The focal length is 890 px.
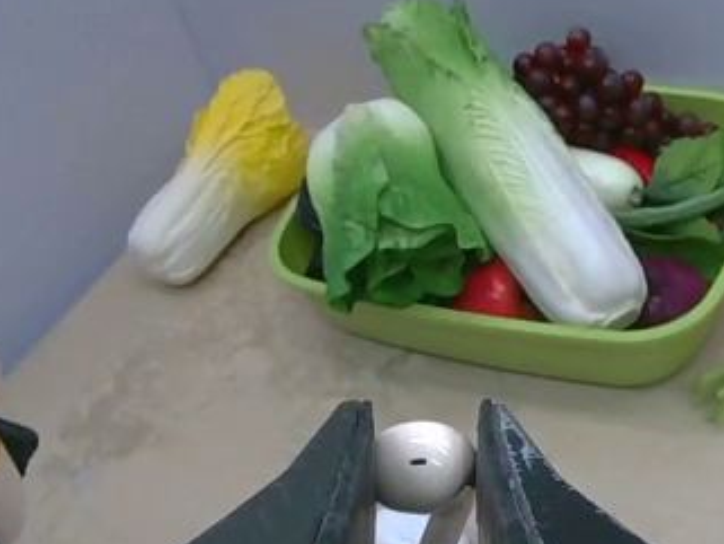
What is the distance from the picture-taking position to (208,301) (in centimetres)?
80.5

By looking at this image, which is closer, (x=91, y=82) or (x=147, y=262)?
(x=147, y=262)

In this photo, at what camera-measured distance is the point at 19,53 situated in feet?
2.678

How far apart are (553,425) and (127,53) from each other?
579 mm

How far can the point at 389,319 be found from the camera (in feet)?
2.119

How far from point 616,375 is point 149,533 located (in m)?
0.346

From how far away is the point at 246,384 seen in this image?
2.349 feet

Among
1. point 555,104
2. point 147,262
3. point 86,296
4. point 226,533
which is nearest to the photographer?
point 226,533

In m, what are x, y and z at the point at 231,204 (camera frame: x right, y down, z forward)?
(-0.117, -0.061, 0.822)

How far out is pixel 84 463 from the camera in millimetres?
703

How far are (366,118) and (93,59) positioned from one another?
0.368 metres

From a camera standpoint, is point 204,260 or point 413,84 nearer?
point 413,84

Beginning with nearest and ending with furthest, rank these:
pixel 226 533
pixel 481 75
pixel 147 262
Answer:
pixel 226 533 → pixel 481 75 → pixel 147 262

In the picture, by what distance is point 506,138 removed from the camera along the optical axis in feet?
1.945

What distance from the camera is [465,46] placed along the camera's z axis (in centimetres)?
64.4

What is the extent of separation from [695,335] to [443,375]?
19.1 centimetres

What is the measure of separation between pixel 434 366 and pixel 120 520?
0.837 feet

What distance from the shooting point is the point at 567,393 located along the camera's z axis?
0.618 metres

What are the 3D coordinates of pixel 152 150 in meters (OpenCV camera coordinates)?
(-0.218, -0.127, 0.958)

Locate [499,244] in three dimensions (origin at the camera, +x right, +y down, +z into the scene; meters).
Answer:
(0.092, -0.018, 0.590)

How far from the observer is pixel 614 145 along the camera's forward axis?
680mm

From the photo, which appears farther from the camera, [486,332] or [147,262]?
[147,262]

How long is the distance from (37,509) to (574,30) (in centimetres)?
55.7
